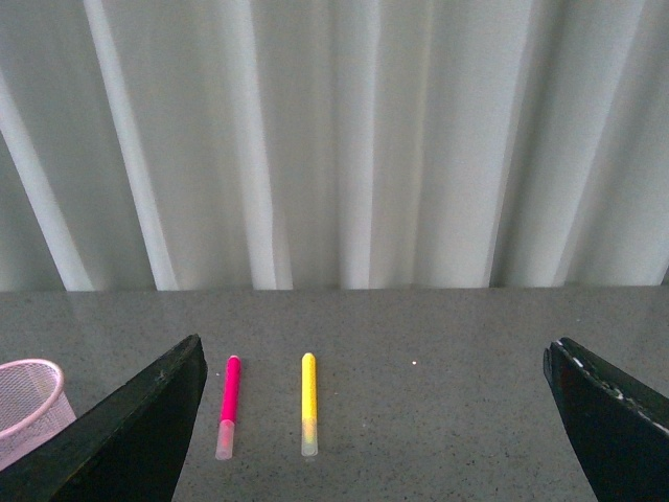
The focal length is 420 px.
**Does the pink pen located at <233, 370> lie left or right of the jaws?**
left

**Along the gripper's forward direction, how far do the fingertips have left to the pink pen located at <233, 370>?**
11 inches

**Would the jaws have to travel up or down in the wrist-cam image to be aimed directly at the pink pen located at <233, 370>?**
down

